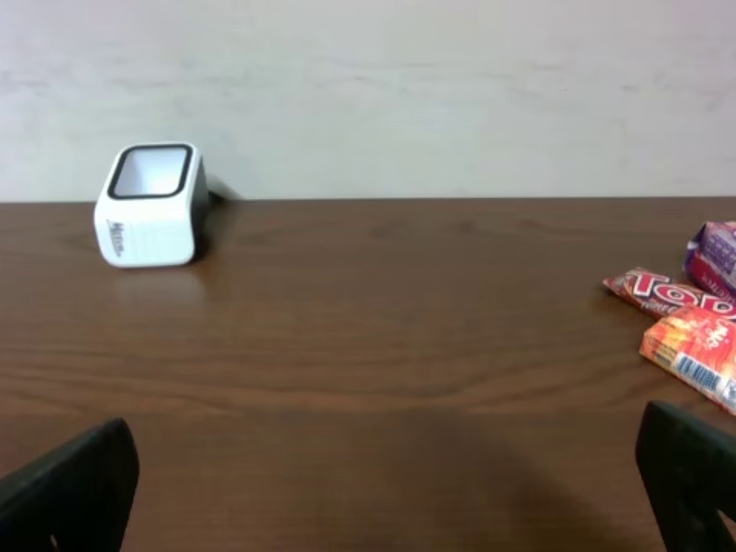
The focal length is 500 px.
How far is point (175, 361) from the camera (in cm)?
36.5
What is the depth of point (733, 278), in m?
0.392
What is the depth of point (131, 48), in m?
0.518
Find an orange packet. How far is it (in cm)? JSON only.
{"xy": [713, 358], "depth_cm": 32.5}
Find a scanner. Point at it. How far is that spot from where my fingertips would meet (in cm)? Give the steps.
Where the fingertips would meet: at (374, 456), depth ≈ 9.5 cm
Scanner: at (152, 206), depth ≈ 44.2 cm
Ahead = object depth − fingertip depth = 44.2 − 9.5 = 34.7 cm
Right of the fingertips ≈ -19.9 cm
Down from the fingertips ≈ -9.5 cm
Distance = √(ahead² + right² + down²) = √(34.7² + (-19.9)² + (-9.5)²) = 41.1 cm
